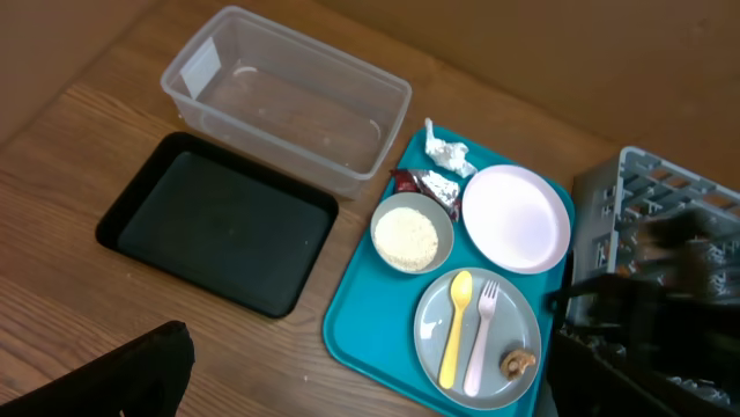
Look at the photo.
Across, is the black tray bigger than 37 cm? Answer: no
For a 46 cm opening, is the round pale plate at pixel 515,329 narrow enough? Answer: yes
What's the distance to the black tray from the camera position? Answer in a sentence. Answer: The photo places the black tray at a depth of 53.3 cm.
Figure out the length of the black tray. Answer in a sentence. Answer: Measured end to end, the black tray is approximately 27.5 cm.
